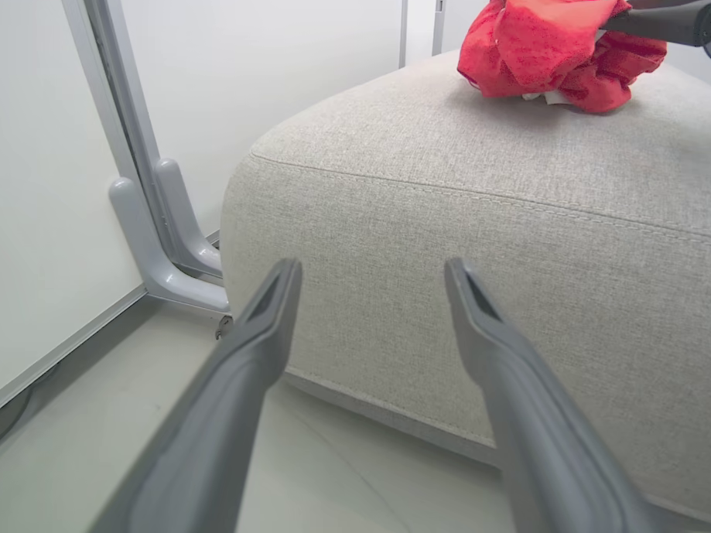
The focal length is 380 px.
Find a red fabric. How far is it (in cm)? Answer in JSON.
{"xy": [529, 52], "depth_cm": 27.0}
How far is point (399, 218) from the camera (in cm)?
26.8
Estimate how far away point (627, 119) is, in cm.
30.0
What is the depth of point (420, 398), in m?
0.326
